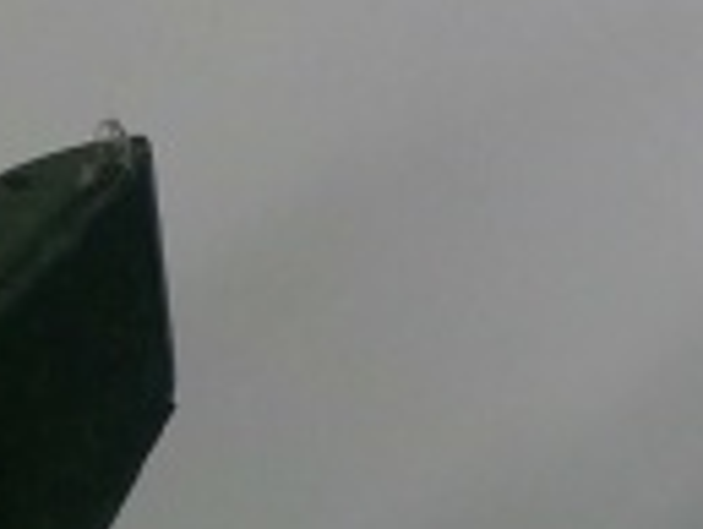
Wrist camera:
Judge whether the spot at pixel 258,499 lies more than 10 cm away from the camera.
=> yes
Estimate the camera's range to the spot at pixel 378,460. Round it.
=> 19 cm
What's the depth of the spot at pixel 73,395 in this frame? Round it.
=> 9 cm
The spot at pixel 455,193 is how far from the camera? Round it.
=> 21 cm
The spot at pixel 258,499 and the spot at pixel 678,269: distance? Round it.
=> 7 cm
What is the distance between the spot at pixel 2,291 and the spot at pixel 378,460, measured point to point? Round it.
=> 11 cm
